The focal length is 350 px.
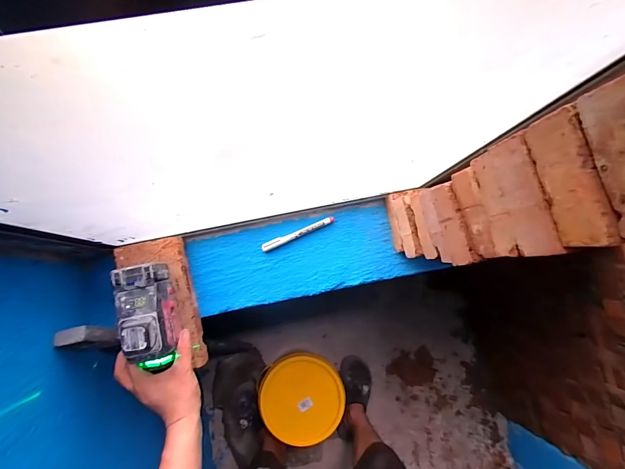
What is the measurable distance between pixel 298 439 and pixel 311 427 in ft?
0.153

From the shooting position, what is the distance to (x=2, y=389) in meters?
0.372

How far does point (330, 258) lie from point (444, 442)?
1008 mm

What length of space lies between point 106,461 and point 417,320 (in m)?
1.024

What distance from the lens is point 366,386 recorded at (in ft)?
3.966

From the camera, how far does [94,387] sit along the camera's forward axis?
21.78 inches

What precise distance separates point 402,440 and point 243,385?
23.32 inches

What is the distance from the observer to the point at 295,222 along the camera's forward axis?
25.53 inches

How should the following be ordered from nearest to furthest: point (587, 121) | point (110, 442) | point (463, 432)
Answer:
point (587, 121)
point (110, 442)
point (463, 432)

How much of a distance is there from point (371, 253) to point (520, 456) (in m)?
1.058

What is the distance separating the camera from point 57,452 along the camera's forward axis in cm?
45.3

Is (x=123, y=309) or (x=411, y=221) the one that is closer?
(x=123, y=309)

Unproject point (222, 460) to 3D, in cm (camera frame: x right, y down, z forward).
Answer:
(-30.3, 74.7, 115.5)

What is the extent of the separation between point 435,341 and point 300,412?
22.48 inches

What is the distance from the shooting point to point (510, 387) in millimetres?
1178

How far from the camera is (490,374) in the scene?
123.7 centimetres

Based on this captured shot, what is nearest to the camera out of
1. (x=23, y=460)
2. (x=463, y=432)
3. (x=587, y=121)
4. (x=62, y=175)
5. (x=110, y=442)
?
(x=587, y=121)

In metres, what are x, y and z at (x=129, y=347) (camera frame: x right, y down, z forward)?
(-0.231, 0.142, 0.432)

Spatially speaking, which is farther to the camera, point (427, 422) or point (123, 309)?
point (427, 422)

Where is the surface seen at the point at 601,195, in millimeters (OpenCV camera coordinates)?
(194, -26, 248)

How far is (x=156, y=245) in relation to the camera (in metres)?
0.579

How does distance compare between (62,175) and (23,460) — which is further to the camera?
(23,460)

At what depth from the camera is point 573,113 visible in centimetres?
24.9
